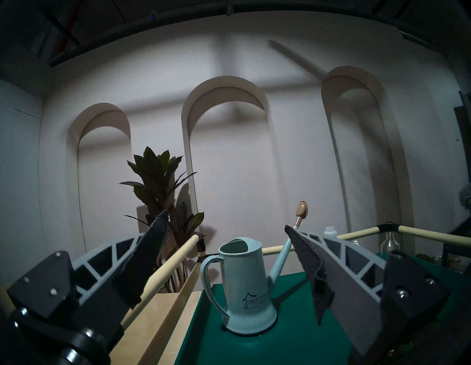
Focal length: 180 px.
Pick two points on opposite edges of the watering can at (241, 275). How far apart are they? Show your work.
True size ≈ 23.5 cm
Opposite edges: (230, 331), (249, 238)
Apparent size = sqrt((249 - 230)^2 + (331 - 238)^2) = 95 px
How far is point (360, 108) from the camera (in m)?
1.761
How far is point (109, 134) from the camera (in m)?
1.781
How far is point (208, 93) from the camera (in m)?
1.797
